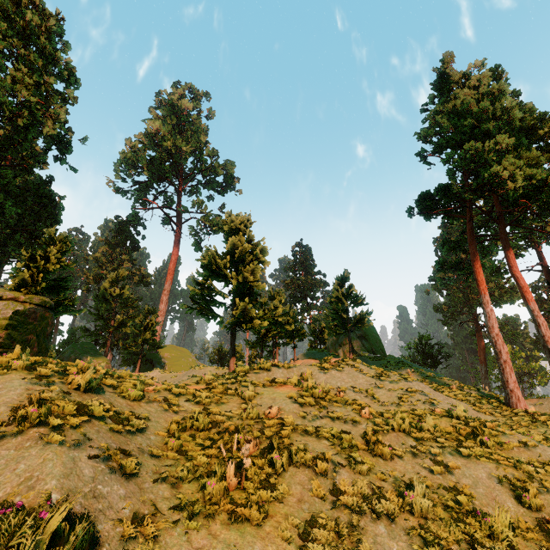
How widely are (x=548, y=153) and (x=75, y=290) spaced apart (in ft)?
294

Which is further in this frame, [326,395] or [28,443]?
[326,395]

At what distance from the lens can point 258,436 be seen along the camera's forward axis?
6781 mm

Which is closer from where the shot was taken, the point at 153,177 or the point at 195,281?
the point at 195,281

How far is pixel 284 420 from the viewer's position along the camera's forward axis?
745cm

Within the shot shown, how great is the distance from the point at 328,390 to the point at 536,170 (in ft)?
56.1

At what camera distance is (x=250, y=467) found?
5516 mm

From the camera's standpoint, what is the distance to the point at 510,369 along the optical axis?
47.0 ft

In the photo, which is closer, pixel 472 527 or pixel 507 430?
pixel 472 527

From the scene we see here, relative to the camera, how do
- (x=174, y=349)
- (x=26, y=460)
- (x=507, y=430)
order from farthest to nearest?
(x=174, y=349) → (x=507, y=430) → (x=26, y=460)

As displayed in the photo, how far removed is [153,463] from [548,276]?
40.6 metres

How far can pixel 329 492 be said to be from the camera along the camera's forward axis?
515cm

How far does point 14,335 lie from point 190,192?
5555cm

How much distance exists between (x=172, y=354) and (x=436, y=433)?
1612 inches

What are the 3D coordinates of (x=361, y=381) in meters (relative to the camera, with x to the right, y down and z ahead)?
(4.06, 4.99, 12.92)

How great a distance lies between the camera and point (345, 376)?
12984 millimetres

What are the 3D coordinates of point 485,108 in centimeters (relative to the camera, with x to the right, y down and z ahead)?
(1282, -1015, 1678)

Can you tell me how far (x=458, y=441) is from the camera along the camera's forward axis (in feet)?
26.5

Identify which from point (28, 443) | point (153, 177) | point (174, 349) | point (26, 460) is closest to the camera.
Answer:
point (26, 460)

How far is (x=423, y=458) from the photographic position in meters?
6.98

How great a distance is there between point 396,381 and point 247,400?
26.8 feet

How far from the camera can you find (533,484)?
6375 mm

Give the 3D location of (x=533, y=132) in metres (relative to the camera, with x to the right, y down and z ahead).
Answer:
(15.93, -8.78, 16.97)
